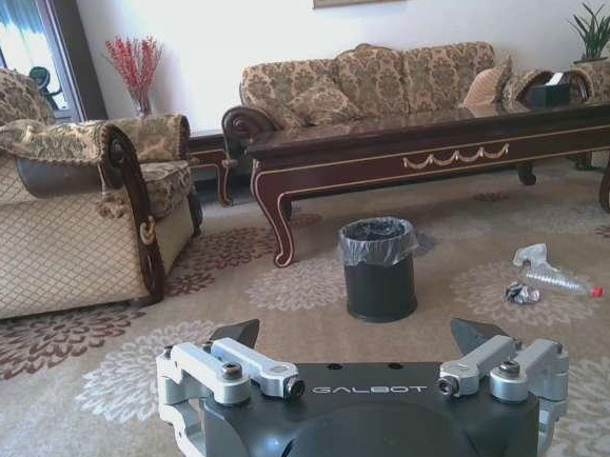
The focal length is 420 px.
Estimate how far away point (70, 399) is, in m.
1.05
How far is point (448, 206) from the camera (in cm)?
230.8
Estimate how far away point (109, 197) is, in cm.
124.9
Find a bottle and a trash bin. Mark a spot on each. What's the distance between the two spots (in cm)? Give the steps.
Bottle: pixel (542, 276), depth ≈ 131.9 cm
Trash bin: pixel (378, 246), depth ≈ 116.7 cm
Offset across the image ≈ 54.7 cm
Depth offset = 131.9 − 116.7 = 15.2 cm
Total distance = √(offset across the image² + depth offset²) = √(54.7² + 15.2²) = 56.8 cm
